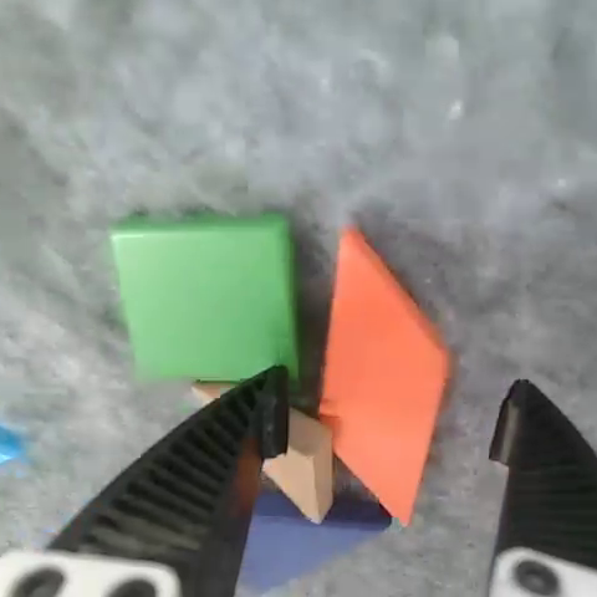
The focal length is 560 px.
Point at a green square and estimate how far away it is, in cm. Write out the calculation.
Pixel: (208, 280)
Edges: (122, 302), (293, 295)
Apparent span = sqrt((293 - 122)^2 + (302 - 295)^2) = 171 px
Real span ≈ 3.7 cm
Depth = focal length * real span / apparent span = 560 * 3.7 / 171 = 12.1 cm
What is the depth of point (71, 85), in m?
0.105
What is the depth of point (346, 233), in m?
0.110
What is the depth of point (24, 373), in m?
0.139
